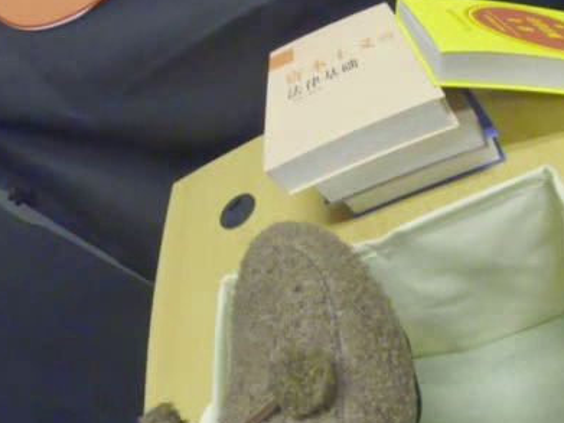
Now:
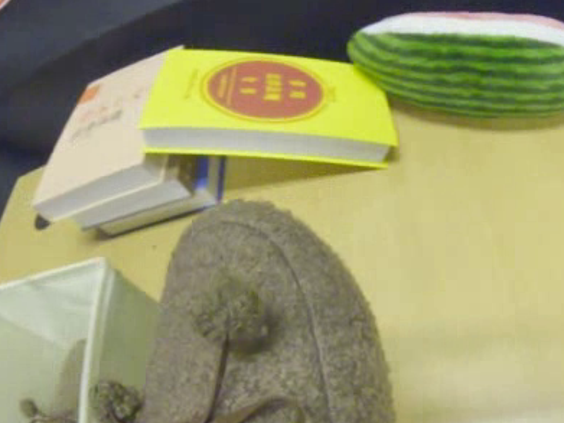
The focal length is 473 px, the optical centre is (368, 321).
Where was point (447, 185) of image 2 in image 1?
out of view
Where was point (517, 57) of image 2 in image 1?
out of view
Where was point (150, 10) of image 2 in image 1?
out of view
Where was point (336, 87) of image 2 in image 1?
out of view
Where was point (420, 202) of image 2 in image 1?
out of view
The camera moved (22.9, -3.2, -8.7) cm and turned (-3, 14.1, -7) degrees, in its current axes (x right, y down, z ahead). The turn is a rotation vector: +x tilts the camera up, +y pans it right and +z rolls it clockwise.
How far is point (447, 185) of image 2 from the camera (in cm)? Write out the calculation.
Same point in image 1: out of view, so can't triangulate
Depth ≈ 47.9 cm
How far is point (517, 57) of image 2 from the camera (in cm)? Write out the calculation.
Same point in image 1: out of view, so can't triangulate
Depth ≈ 39.0 cm
